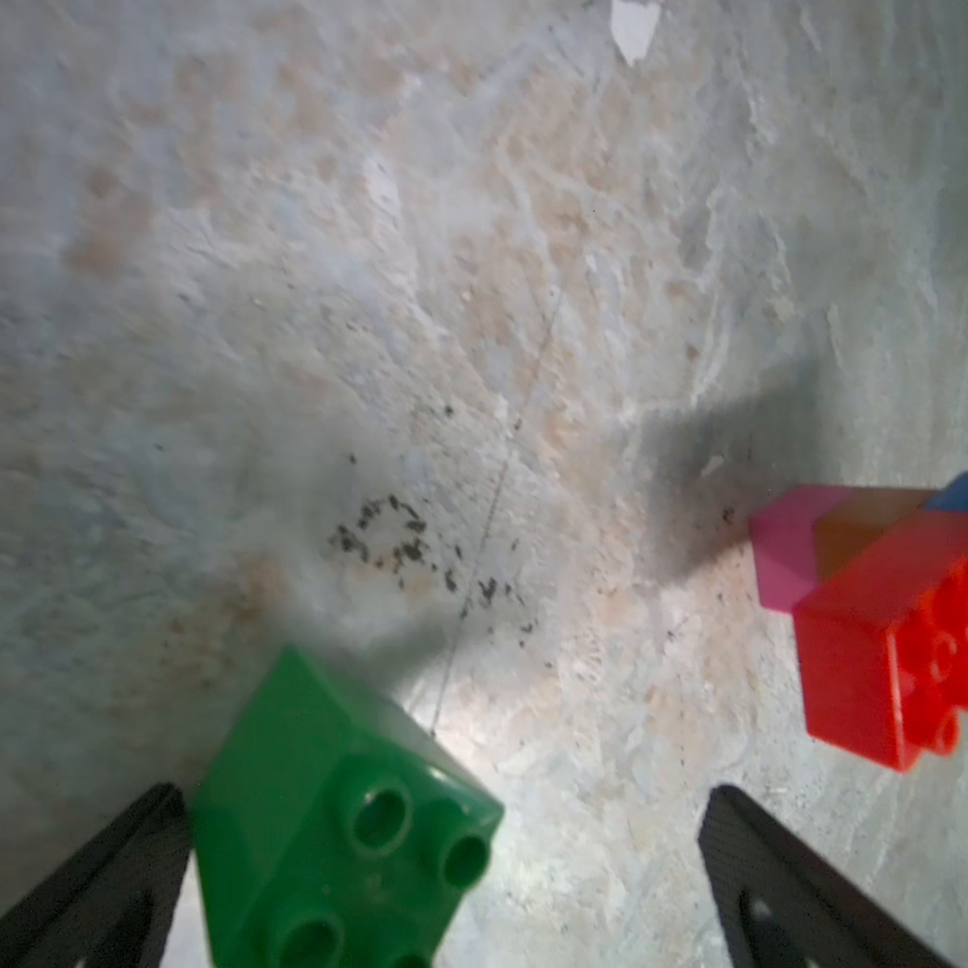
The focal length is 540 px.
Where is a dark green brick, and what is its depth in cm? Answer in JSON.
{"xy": [334, 838], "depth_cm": 7.5}
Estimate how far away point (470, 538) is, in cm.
12.6
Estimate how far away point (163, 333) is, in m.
0.094
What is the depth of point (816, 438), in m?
0.195
